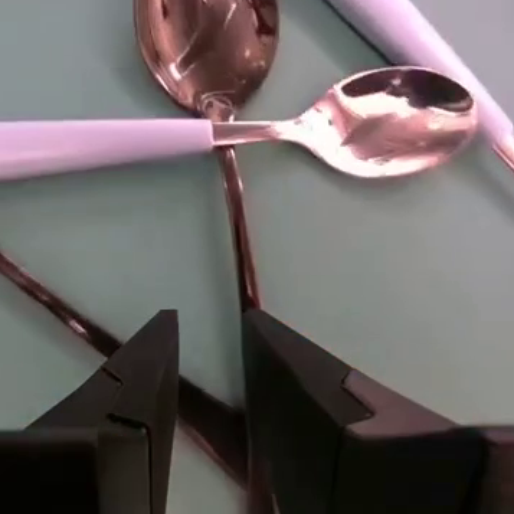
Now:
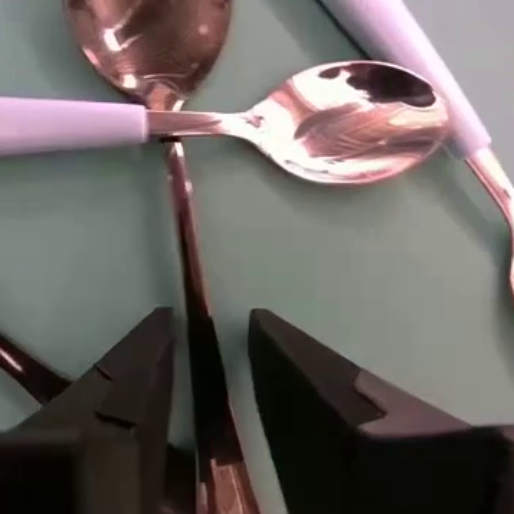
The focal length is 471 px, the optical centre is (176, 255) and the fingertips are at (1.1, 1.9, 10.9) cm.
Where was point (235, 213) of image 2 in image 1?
[292, 207]
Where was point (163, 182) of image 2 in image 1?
[220, 186]
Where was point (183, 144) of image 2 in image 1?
[236, 151]
